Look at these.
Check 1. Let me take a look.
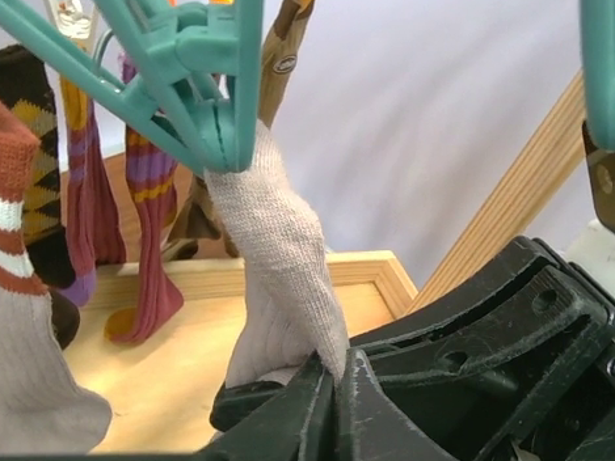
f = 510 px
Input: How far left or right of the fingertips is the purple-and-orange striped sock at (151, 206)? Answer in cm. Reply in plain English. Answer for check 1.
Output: The sideways correction needed to align the end effector with the purple-and-orange striped sock at (151, 206) is 16.0 cm left.
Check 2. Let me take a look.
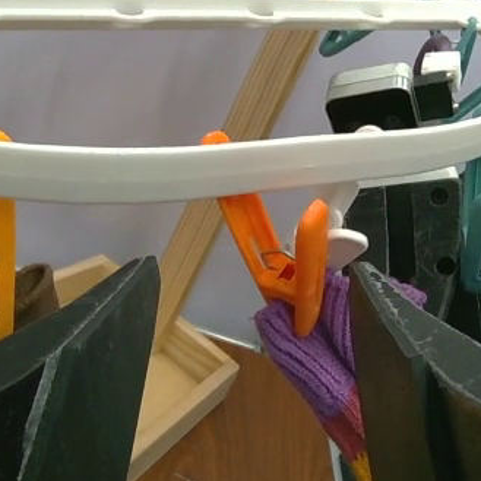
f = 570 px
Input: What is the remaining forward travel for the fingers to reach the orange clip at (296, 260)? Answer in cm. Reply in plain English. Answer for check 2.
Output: The orange clip at (296, 260) lies ahead of the gripper tips, along the gripper axis, by 2.1 cm.
